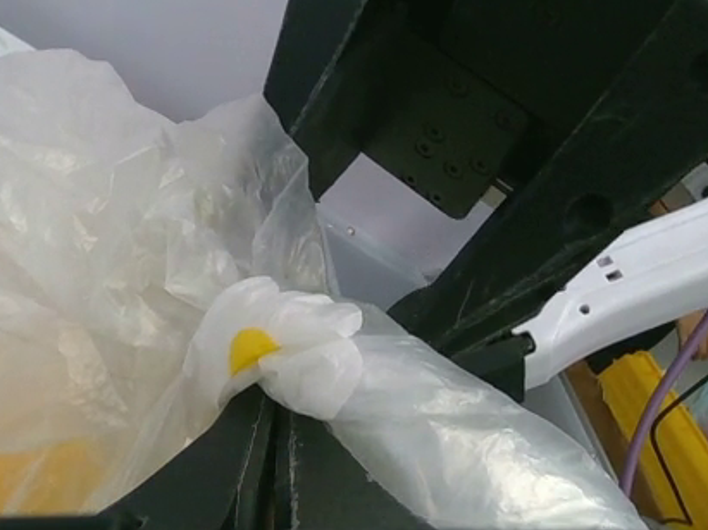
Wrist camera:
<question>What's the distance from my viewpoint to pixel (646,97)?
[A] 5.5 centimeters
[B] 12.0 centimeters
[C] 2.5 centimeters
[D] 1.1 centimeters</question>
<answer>B</answer>
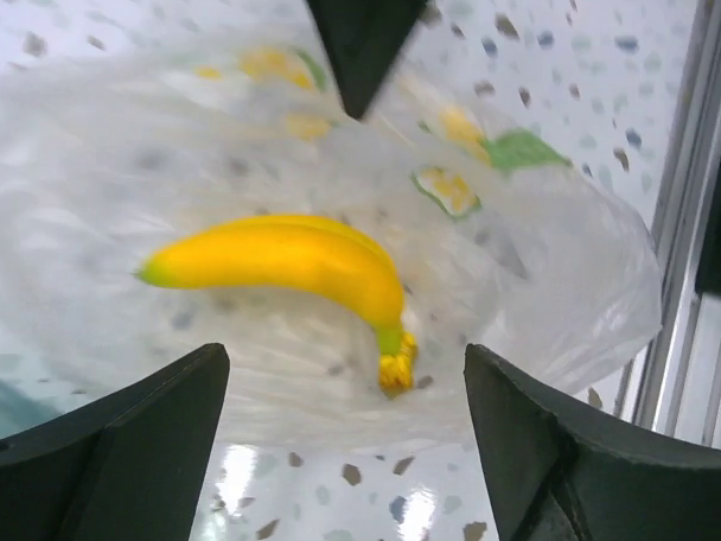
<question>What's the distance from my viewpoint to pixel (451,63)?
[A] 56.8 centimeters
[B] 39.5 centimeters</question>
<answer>B</answer>
